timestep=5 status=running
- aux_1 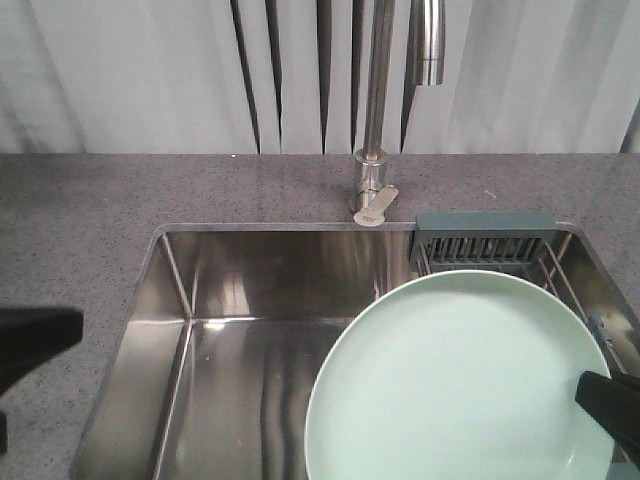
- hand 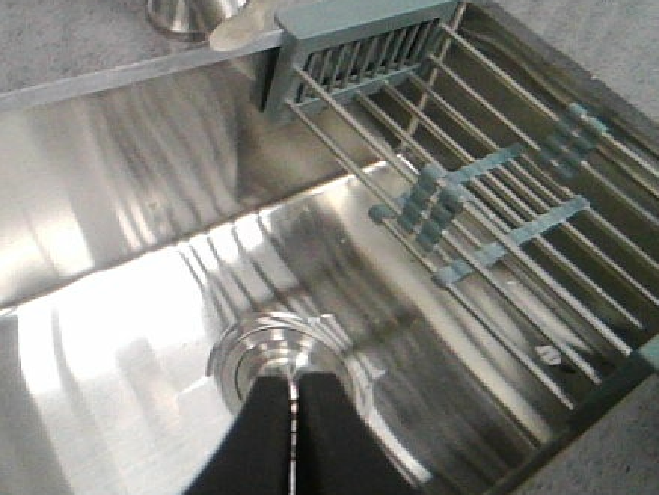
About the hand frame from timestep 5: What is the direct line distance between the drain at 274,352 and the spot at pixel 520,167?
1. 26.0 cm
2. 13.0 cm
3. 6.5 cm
1. 26.0 cm
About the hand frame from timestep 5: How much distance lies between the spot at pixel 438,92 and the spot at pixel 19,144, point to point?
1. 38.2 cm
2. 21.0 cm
1. 38.2 cm
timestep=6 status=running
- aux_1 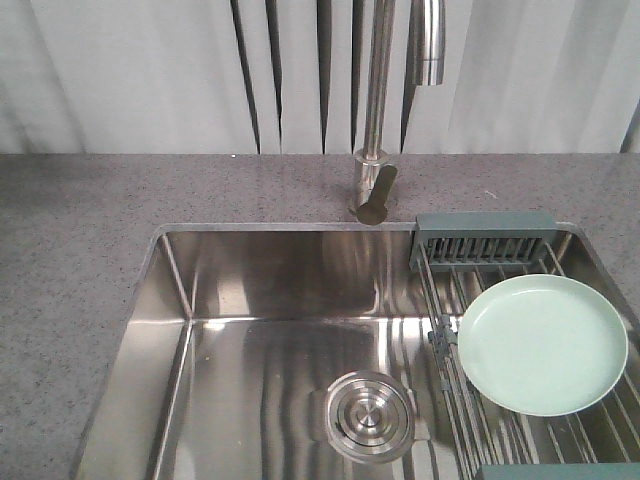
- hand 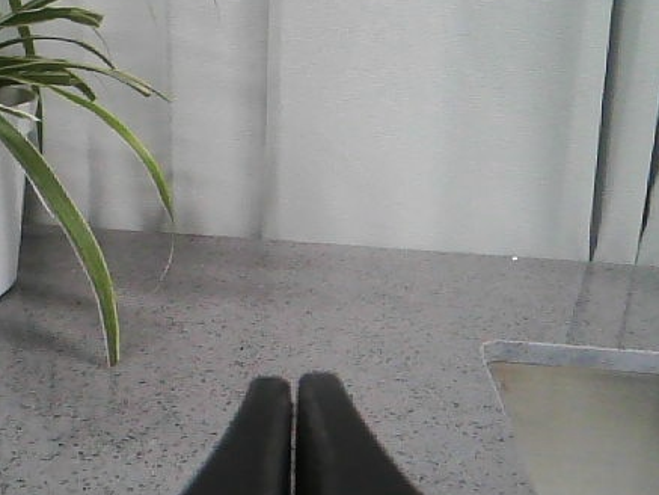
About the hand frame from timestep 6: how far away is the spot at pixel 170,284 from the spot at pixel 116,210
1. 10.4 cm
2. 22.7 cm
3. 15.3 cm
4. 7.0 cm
3. 15.3 cm
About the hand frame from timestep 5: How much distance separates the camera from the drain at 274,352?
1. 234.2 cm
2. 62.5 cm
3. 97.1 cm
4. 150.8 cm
2. 62.5 cm
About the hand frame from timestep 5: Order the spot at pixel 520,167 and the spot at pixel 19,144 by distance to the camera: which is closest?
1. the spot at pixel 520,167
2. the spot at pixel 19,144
2. the spot at pixel 19,144
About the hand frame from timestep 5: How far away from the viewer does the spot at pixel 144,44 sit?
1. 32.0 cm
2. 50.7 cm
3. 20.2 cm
2. 50.7 cm
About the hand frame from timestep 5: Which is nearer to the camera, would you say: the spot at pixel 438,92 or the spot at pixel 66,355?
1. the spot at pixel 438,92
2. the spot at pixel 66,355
2. the spot at pixel 66,355
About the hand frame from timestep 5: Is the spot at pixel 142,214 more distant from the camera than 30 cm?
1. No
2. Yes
2. Yes
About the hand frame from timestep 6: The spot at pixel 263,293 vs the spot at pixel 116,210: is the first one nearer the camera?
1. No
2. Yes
2. Yes
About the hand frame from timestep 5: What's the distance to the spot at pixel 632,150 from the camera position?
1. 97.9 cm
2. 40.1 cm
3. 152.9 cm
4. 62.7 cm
4. 62.7 cm
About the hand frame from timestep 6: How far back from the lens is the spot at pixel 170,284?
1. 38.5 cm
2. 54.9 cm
2. 54.9 cm
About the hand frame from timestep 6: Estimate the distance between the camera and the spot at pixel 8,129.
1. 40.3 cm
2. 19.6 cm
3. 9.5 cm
1. 40.3 cm
